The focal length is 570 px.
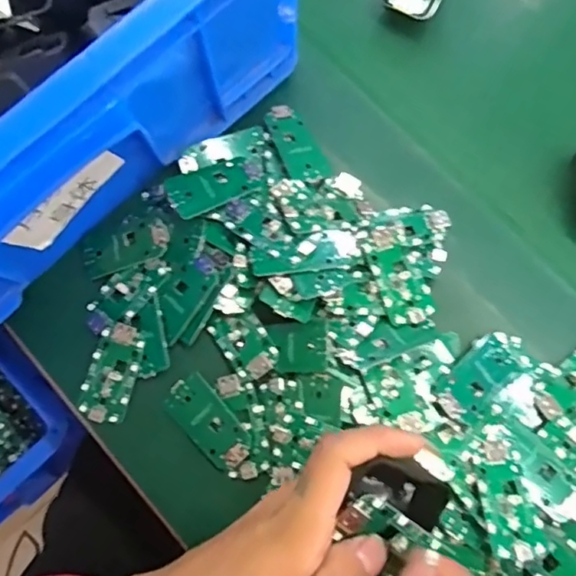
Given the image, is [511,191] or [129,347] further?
[511,191]

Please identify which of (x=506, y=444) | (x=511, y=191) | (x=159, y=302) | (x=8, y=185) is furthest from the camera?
(x=511, y=191)

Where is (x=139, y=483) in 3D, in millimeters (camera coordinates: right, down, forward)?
(-96, 127, 367)

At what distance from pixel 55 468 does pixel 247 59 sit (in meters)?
0.50

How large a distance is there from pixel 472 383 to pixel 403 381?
4.4 centimetres

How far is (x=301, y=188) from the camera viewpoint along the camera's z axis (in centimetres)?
37.7

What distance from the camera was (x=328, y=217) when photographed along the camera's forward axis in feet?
1.21

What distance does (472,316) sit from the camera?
0.37m

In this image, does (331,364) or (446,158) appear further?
(446,158)

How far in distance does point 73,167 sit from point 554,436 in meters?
0.32

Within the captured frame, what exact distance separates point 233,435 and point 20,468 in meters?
0.27

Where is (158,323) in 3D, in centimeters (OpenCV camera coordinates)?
(-8.5, 2.3, 37.3)

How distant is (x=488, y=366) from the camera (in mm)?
352

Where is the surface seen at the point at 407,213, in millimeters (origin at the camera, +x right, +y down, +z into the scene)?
(81, -51, 385)

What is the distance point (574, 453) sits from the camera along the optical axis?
34.2 centimetres

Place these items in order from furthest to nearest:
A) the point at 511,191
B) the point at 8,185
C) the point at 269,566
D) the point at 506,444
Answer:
the point at 511,191 > the point at 506,444 > the point at 8,185 > the point at 269,566

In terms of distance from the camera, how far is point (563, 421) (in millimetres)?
349

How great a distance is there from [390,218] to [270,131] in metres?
0.10

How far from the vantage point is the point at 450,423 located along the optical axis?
0.34 m

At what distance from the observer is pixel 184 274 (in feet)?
1.22

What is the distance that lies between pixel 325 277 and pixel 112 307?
146 mm

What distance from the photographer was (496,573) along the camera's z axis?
331 mm
